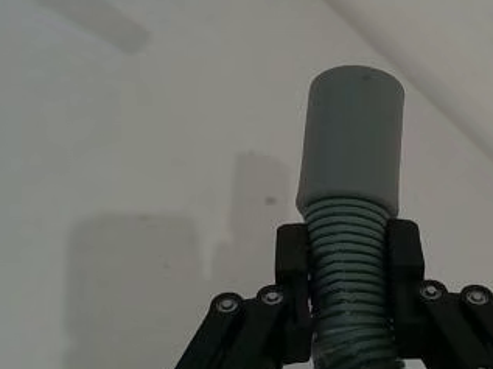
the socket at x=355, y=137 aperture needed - 2.9 cm
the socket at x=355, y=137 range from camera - 17.5 cm
